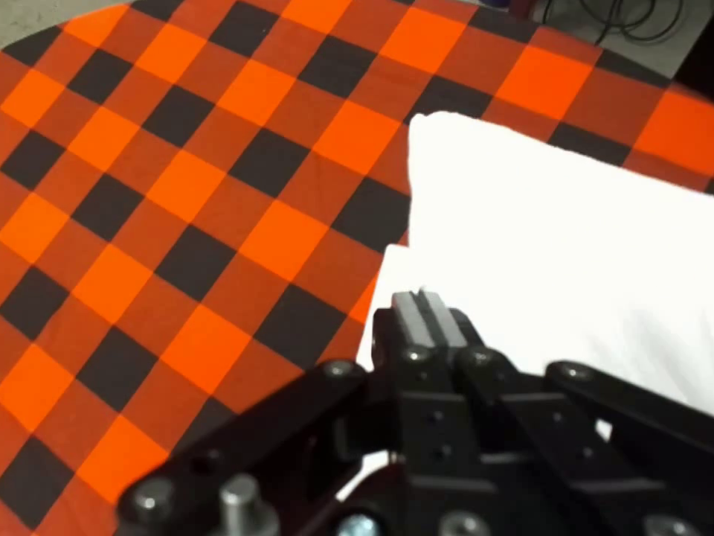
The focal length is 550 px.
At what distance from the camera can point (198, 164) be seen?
1.206ft

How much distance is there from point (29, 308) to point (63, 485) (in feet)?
0.39

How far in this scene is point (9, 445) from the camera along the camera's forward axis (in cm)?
32.3

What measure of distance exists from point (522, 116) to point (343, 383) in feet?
0.90

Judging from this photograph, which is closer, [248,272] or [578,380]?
[578,380]

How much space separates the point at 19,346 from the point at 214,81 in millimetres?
226

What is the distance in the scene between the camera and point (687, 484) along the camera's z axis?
10.8 centimetres

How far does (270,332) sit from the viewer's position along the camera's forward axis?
32.1 cm

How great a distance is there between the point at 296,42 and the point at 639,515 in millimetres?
375

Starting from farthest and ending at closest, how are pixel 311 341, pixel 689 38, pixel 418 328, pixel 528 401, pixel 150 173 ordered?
pixel 689 38 → pixel 150 173 → pixel 311 341 → pixel 418 328 → pixel 528 401

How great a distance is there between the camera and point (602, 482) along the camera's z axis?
3.37 inches

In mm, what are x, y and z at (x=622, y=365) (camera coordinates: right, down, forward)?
(127, 47, 274)

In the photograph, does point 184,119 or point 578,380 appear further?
point 184,119

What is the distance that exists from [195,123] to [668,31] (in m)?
1.21

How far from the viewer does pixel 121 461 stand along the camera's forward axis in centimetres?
30.9

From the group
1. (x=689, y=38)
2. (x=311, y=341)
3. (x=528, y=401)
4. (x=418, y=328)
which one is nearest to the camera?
(x=528, y=401)

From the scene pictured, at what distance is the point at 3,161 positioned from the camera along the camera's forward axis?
396 mm

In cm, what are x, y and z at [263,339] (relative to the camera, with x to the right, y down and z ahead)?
(-5.6, 4.3, 32.0)

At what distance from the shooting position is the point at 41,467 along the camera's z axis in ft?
1.03

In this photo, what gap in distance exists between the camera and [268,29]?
0.40 m

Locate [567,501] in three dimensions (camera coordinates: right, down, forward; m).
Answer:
(0.032, 0.036, 0.087)

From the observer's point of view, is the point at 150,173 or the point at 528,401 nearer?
the point at 528,401

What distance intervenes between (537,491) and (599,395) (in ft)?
0.11
